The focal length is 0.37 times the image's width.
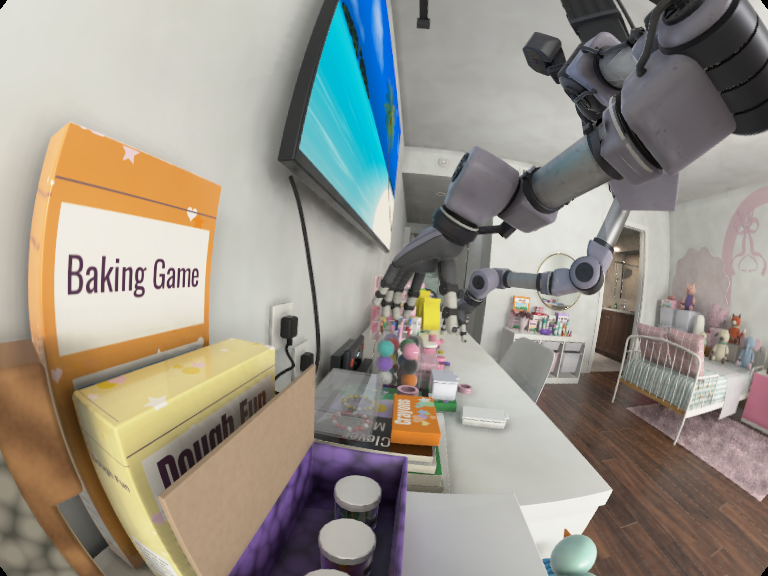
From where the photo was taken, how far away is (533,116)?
2075 millimetres

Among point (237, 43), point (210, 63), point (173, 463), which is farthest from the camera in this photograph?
point (237, 43)

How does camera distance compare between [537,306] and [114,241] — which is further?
[537,306]

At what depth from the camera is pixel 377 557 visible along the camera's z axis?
0.168 m

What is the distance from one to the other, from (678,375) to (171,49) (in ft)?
9.564

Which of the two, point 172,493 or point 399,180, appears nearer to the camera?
point 172,493

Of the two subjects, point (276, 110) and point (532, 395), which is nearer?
point (276, 110)

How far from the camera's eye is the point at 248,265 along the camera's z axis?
0.381m

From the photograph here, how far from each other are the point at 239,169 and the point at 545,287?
783mm

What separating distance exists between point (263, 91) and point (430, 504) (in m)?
0.574

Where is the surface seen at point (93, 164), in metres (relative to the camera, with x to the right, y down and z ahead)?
(-0.161, -0.069, 0.088)

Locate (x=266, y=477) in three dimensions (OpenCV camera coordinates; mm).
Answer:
(-77, 124, 148)

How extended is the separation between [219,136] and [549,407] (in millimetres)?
2841

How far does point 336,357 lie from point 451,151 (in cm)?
328.9

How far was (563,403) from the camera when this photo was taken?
7.265 ft

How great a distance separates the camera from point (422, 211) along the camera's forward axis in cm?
527.2

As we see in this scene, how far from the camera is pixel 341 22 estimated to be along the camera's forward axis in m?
0.340

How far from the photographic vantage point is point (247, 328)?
0.392 m

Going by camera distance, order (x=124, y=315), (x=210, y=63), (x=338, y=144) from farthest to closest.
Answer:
(x=338, y=144) > (x=210, y=63) > (x=124, y=315)

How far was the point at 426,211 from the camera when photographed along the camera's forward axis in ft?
17.168

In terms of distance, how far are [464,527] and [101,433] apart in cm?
30.7

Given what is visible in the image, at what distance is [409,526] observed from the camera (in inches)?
8.40

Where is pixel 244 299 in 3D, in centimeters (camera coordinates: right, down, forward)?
(-20.1, 1.7, 37.9)
